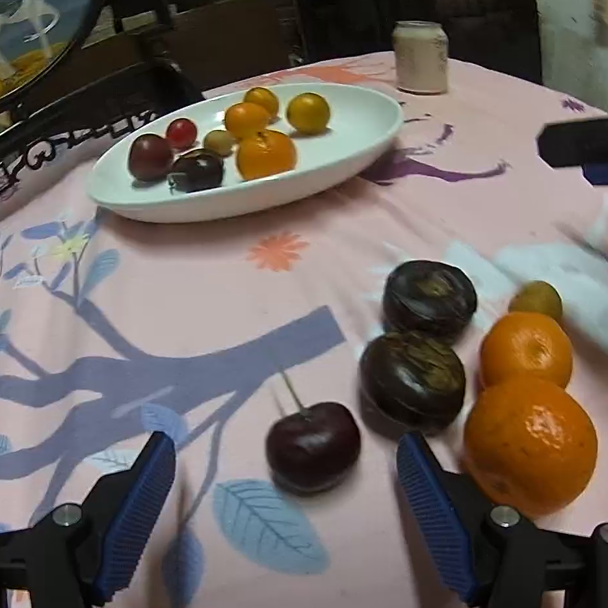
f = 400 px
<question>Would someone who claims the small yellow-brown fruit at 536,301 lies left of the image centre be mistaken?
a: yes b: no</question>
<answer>a</answer>
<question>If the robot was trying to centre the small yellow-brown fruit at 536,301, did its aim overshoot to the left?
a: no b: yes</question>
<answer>b</answer>
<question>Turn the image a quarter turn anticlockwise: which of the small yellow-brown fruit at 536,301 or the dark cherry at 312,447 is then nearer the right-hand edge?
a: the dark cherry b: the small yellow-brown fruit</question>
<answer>a</answer>
